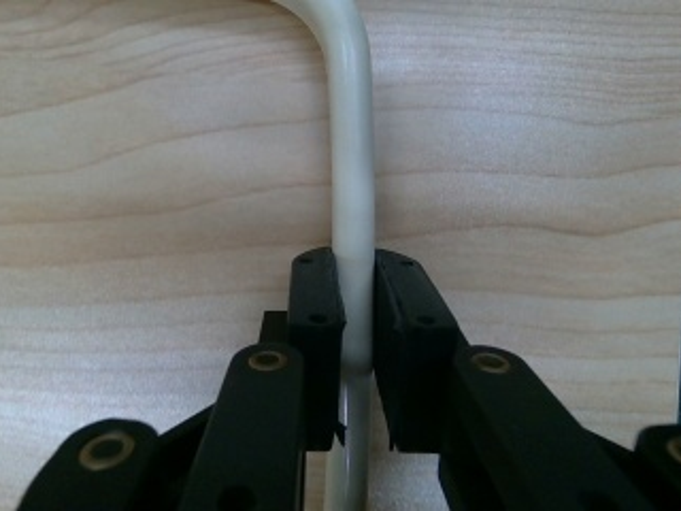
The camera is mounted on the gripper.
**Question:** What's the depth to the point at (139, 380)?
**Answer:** The point at (139, 380) lies at roughly 110 mm from the camera.

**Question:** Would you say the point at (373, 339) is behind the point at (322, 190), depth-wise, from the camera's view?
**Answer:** No.

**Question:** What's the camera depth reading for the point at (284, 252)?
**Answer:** The camera sees the point at (284, 252) at a depth of 113 mm.

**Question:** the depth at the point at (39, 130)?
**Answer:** From the lens, the point at (39, 130) is about 109 mm away.

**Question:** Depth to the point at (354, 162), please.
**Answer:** By my estimate, the point at (354, 162) is 89 mm from the camera.

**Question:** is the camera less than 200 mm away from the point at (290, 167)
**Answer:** Yes.

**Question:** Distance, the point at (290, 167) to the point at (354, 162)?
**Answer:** The straight-line distance between the point at (290, 167) and the point at (354, 162) is 29 mm.

